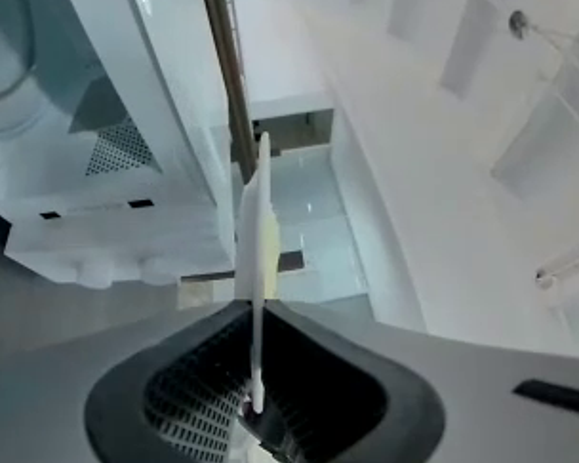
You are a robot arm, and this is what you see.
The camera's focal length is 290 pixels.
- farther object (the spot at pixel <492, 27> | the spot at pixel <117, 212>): The spot at pixel <492, 27>.
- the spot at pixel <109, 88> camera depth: 0.27 meters.
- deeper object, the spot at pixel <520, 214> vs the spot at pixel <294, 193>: The spot at pixel <294, 193>.
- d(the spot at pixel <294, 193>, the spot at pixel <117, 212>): 5.02 meters.
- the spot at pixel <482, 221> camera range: 2.78 meters.
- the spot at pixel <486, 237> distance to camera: 2.73 meters.
